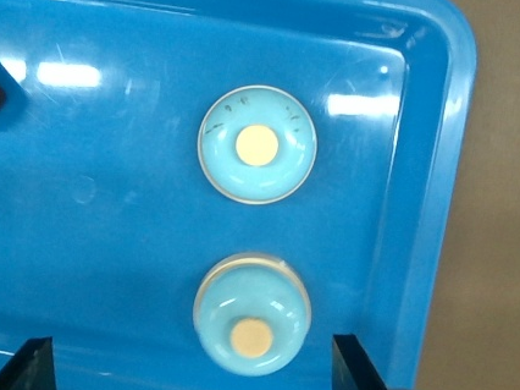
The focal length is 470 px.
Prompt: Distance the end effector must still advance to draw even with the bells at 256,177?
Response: Around 7.4 centimetres

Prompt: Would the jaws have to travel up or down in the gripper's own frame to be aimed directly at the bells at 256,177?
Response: Up

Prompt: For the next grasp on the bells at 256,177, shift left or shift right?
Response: Right

